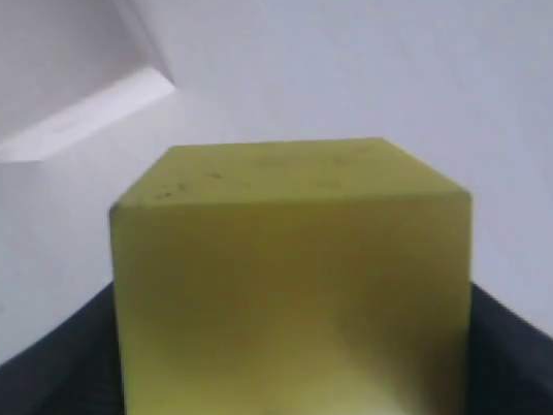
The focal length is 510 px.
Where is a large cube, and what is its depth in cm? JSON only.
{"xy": [291, 275], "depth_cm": 7.9}
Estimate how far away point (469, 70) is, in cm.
28.6
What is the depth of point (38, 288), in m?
0.270
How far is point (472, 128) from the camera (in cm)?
28.7
